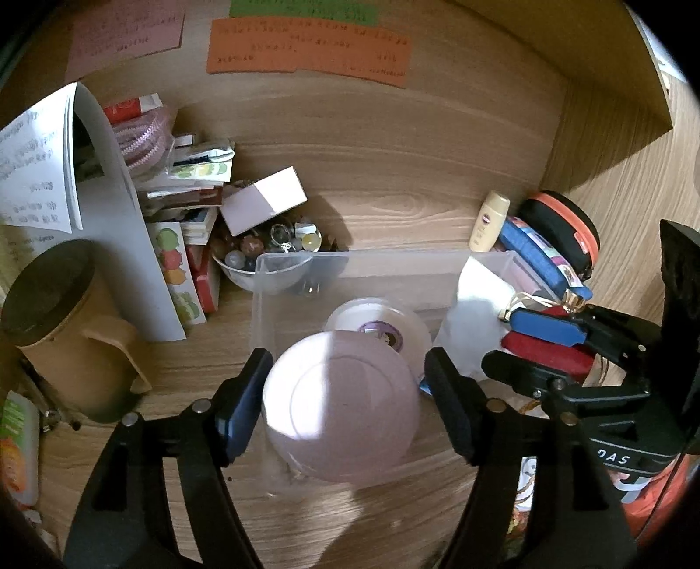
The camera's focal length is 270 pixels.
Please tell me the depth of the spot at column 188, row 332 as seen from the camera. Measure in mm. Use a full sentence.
Along the camera's viewing axis, the spot at column 188, row 332 is 213 mm out.
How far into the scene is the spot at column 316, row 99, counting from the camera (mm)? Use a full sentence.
Seen from the camera, the spot at column 316, row 99 lies at a depth of 225 mm.
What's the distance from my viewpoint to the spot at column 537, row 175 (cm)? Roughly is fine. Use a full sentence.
The distance from the camera to the spot at column 537, row 175 is 37 cm.
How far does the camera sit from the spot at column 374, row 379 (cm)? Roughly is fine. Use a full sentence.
The depth of the spot at column 374, row 379 is 9 cm.
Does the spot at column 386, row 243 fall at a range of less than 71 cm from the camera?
Yep.
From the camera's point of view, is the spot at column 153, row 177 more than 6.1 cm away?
Yep.
